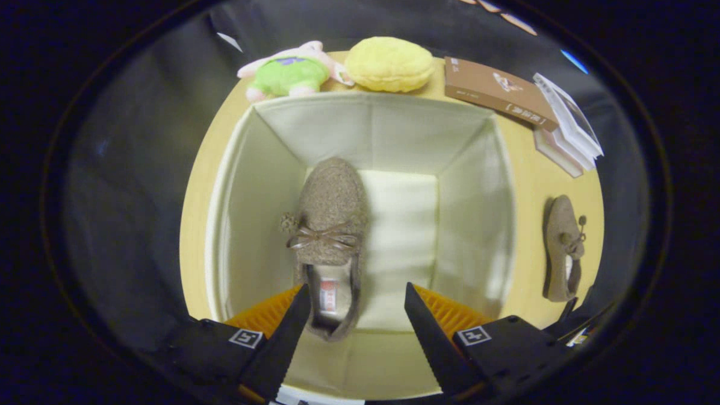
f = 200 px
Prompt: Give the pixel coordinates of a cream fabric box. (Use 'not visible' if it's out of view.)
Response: (471, 201)

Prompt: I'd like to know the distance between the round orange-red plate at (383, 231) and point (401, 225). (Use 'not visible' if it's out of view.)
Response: not visible

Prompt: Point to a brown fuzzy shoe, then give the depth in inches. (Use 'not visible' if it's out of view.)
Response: (331, 230), 7.1 inches

